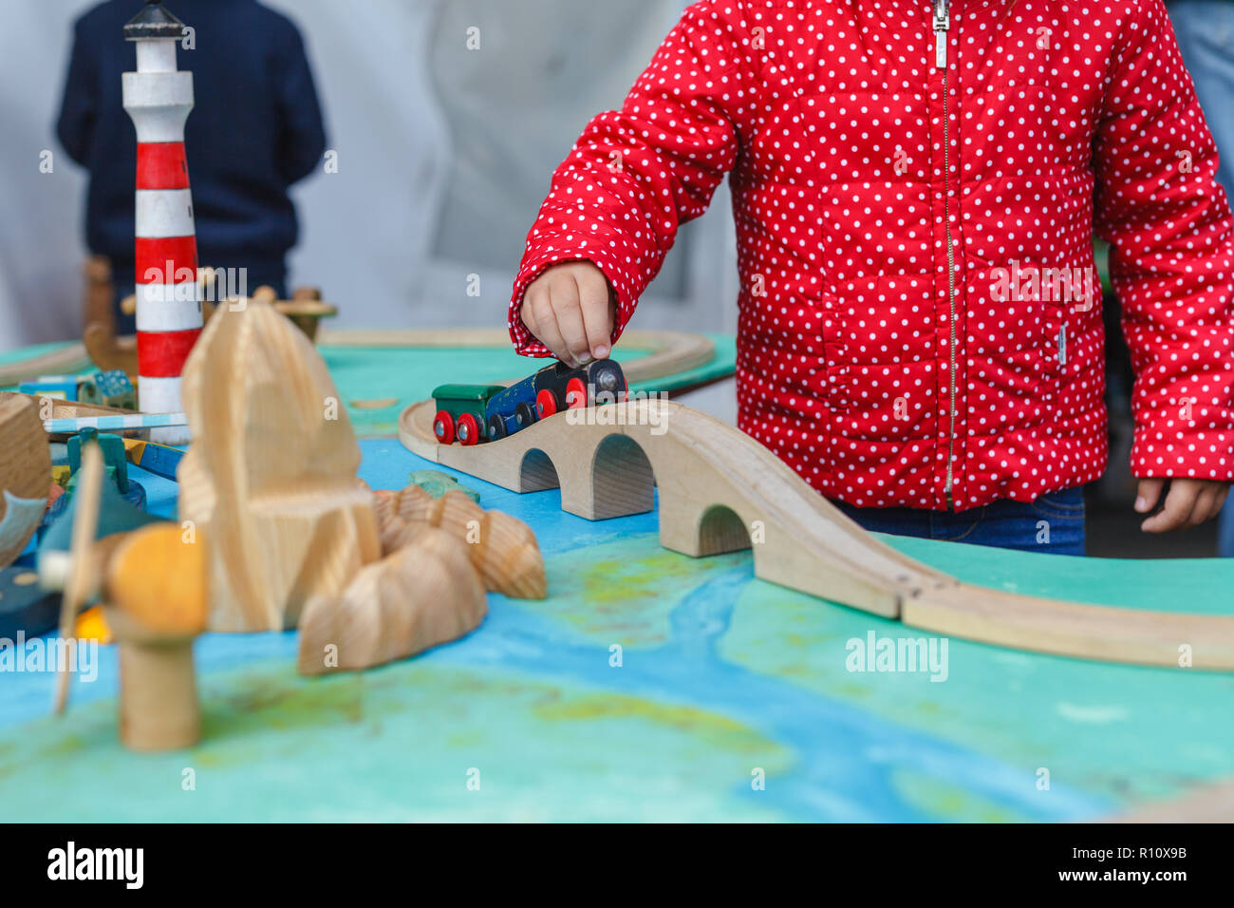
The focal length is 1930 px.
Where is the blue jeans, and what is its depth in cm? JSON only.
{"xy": [987, 522], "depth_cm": 146.3}
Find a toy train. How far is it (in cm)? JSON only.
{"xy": [522, 402], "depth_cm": 136.7}
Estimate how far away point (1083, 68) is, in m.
1.41
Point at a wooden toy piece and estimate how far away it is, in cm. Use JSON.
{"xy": [271, 472], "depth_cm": 105.1}
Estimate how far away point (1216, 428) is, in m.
1.45
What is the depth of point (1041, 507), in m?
1.47
